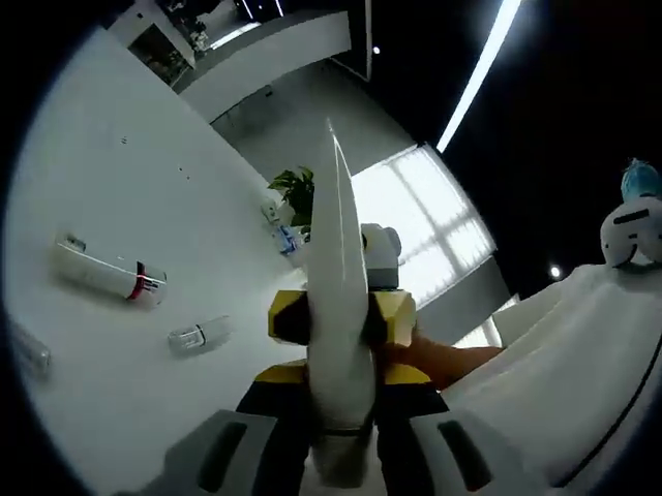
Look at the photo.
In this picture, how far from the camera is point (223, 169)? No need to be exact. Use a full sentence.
Relative to the camera, point (223, 169) sits at a depth of 730 millimetres.
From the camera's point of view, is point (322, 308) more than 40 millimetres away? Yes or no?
yes
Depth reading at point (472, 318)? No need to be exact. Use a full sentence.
Relative to the camera, point (472, 318) sits at a depth of 2342 millimetres.
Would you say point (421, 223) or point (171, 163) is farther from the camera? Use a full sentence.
Of the pair point (421, 223) and point (171, 163), the one farther out is point (421, 223).
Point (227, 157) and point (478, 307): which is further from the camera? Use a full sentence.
Of point (227, 157) and point (478, 307), the camera is farther from point (478, 307).
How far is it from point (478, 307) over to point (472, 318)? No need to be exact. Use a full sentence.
The vector from point (478, 307) to point (472, 318) has a length of 167 millimetres.
